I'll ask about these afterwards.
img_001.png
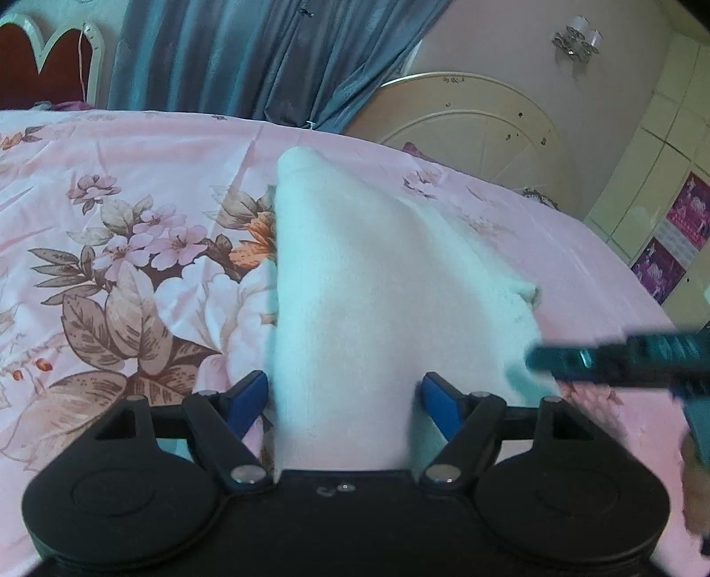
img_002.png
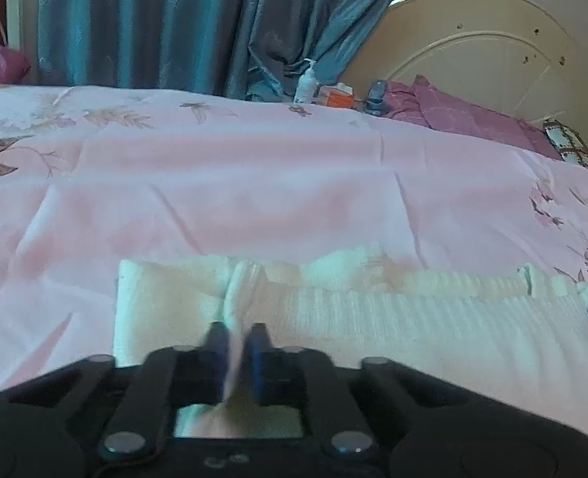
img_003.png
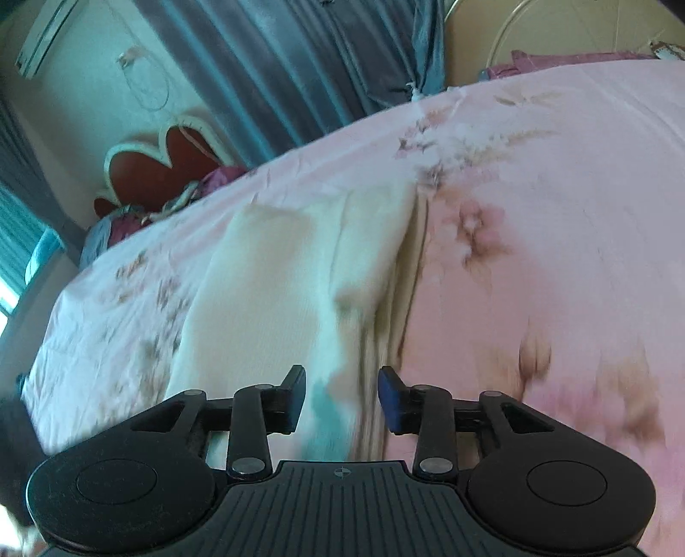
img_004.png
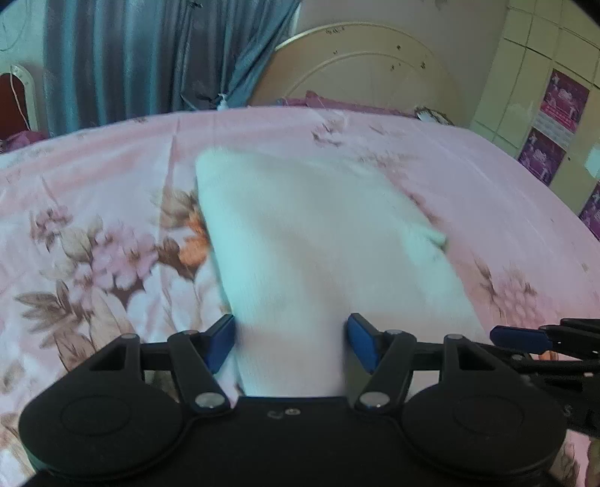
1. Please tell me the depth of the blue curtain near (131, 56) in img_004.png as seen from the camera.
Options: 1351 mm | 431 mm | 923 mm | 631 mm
923 mm
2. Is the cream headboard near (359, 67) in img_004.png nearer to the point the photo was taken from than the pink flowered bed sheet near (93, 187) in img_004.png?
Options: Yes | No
No
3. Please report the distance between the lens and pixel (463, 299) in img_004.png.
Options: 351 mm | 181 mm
181 mm
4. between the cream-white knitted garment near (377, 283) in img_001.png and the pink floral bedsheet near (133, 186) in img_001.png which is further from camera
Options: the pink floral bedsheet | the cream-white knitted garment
the pink floral bedsheet
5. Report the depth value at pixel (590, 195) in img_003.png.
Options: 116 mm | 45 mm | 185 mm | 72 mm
185 mm
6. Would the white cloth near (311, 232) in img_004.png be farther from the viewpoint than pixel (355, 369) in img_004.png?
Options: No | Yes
Yes
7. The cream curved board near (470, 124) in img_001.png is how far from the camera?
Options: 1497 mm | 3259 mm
1497 mm
